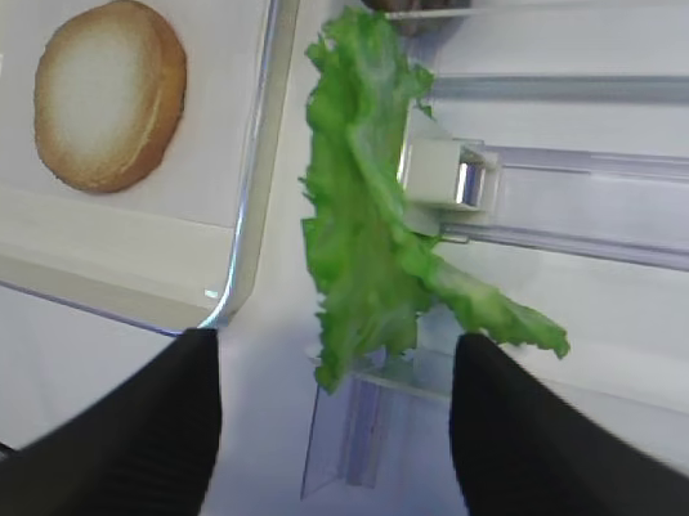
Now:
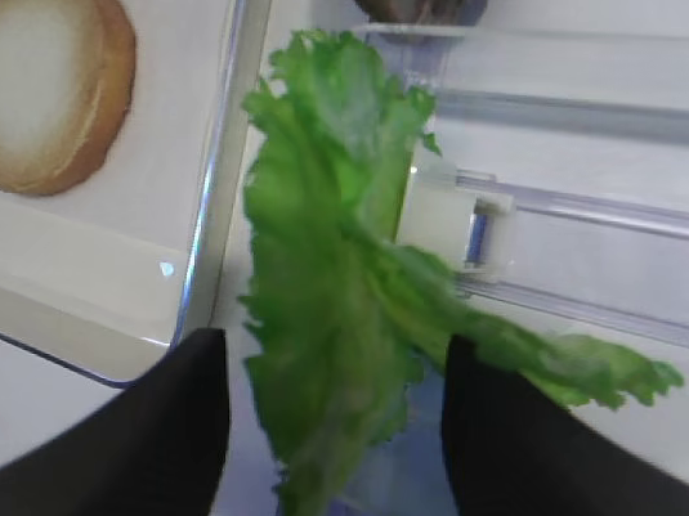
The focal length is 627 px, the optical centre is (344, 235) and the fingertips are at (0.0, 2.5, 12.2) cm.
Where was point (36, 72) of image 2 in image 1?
[105, 88]
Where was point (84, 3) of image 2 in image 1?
[144, 29]
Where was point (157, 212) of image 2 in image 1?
[207, 198]
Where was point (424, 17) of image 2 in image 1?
[415, 8]
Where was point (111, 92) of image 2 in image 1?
[168, 99]
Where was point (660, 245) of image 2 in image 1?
[631, 186]
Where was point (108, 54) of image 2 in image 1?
[165, 69]
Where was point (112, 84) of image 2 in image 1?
[169, 93]
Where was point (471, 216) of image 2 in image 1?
[463, 164]
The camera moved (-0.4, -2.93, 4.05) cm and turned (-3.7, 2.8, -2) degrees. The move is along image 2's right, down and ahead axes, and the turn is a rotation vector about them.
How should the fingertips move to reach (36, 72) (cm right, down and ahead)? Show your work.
Match in image 1: (105, 88)
Lens distortion: small
Without the rotation = (105, 88) rotated by (3.7, -2.8, 2) degrees = (71, 32)
Parallax in y = 32 - 72 = -40 px
Pixels from centre = 32 - 235 = -203 px
Depth = (focal length * move down - pixels from centre * move ahead) / parallax = (627 * (-2.93) - (-203) * 4.05) / (-40) = (-1837.11 - (-822.15)) / (-40) = -1014.96 / (-40) = 25.4 cm
Right of the camera = (x - centre x) * depth / focal length = (36 - 344) * 25.4 / 627 = -12.5 cm
Down from the camera = (y - centre y) * depth / focal length = (72 - 235) * 25.4 / 627 = -6.6 cm
Offset = (right, down, depth) - fingertips = (-12.5, -6.6, 25.4) - (0.0, 2.5, 12.2) = (-12.5, -9.1, 13.2) cm
Is that point where the fingertips would close? no
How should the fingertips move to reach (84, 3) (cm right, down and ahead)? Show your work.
Match in image 1: (144, 29)
Lens distortion: small
Without the rotation = (144, 29) rotated by (3.7, -2.8, 2) degrees = (113, -29)
Parallax in y = -29 - 3 = -32 px
Pixels from centre = -29 - 235 = -264 px
Depth = (focal length * move down - pixels from centre * move ahead) / parallax = (627 * (-2.93) - (-264) * 4.05) / (-32) = (-1837.11 - (-1069.2)) / (-32) = -767.91 / (-32) = 24.0 cm
Right of the camera = (x - centre x) * depth / focal length = (84 - 344) * 24.0 / 627 = -10.0 cm
Down from the camera = (y - centre y) * depth / focal length = (3 - 235) * 24.0 / 627 = -8.9 cm
Offset = (right, down, depth) - fingertips = (-10.0, -8.9, 24.0) - (0.0, 2.5, 12.2) = (-10.0, -11.4, 11.8) cm
Is that point where the fingertips would close? no
